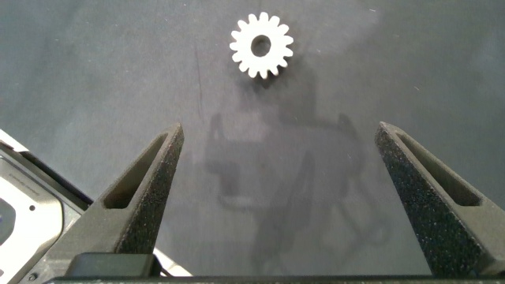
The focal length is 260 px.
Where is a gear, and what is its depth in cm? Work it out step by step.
Location: (262, 30)
Edges: (230, 43), (286, 46)
Span in pixels = √((286 − 230)² + (46 − 43)²) = 56 px
Real span ≈ 3.7 cm
Depth = focal length × real span / span in pixels = 260 × 3.7 / 56 = 17.2 cm
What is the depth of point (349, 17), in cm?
18.0
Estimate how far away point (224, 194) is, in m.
0.228
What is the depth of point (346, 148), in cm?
20.5
